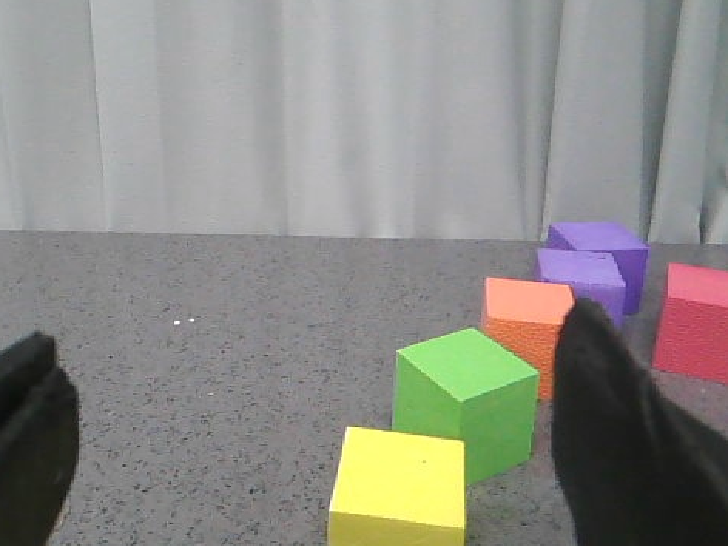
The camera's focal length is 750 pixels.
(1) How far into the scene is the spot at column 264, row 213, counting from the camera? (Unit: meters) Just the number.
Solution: 0.770
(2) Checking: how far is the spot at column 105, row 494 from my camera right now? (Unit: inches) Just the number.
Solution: 16.9
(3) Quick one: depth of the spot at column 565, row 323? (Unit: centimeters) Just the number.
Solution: 10.7
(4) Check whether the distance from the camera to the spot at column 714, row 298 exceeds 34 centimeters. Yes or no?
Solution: yes
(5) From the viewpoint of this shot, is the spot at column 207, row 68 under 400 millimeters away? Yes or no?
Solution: no
